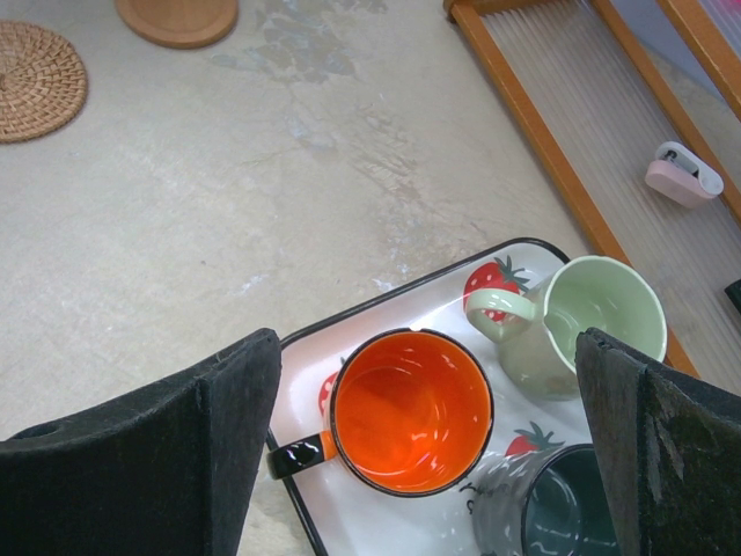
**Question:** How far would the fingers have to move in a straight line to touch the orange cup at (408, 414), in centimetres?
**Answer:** 20.3 centimetres

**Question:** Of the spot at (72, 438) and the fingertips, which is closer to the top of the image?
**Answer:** the fingertips

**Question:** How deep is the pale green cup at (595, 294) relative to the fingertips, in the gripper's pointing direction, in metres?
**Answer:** 0.134 metres

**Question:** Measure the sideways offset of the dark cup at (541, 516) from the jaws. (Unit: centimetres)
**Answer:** 7.7 centimetres right

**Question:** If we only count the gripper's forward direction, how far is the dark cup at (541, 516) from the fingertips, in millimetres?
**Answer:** 10 millimetres

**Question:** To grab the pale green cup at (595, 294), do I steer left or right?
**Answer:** right

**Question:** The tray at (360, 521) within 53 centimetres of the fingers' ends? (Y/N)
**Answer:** Y

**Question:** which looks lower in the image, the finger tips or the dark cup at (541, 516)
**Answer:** the dark cup at (541, 516)

